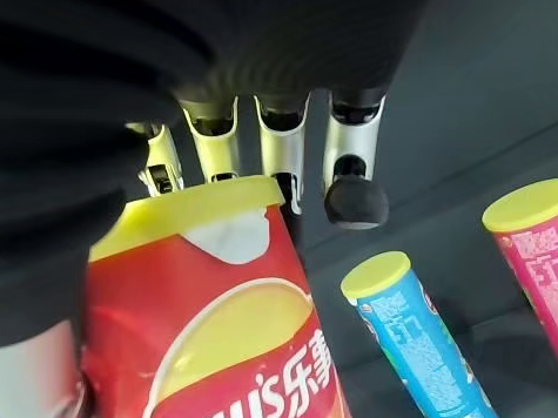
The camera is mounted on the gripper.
[request] In terms of distance to the camera, which is greater: the spot at pixel [207, 66] or the spot at pixel [533, 249]?
1. the spot at pixel [207, 66]
2. the spot at pixel [533, 249]
[reply] 2
[request] Estimate the camera's range to the spot at pixel [209, 240].
1. 150 millimetres
2. 49 millimetres
3. 86 millimetres
[reply] 3
[request] For this image, determine the depth of the spot at pixel [499, 363].
1. 410 millimetres
2. 608 millimetres
[reply] 1
[request] Where along the depth axis is the spot at pixel [535, 101], counting from the camera?
1. 405 millimetres
2. 200 millimetres
3. 284 millimetres
[reply] 1
[request] Check whether the spot at pixel [377, 194] lies at a greater depth than the spot at pixel [64, 329].
1. No
2. Yes
[reply] 2
[request] Next, the distance between the spot at pixel [499, 363] and the spot at pixel [533, 249].
1. 207 millimetres
2. 434 millimetres
[reply] 1
[request] Report the point-to-point distance between the spot at pixel [209, 240] and the spot at pixel [535, 101].
1. 445 millimetres
2. 218 millimetres
[reply] 1
